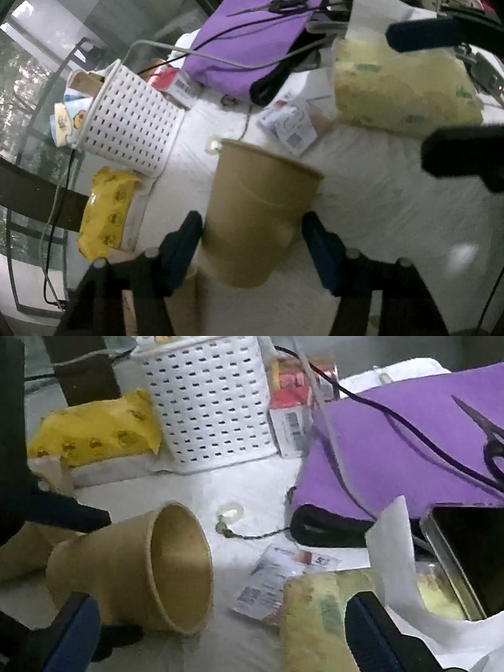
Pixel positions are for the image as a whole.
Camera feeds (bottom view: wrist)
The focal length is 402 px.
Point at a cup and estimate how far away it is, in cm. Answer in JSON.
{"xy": [137, 578], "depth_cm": 18.0}
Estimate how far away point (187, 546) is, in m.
0.23
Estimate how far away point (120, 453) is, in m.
0.36
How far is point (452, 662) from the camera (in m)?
0.10
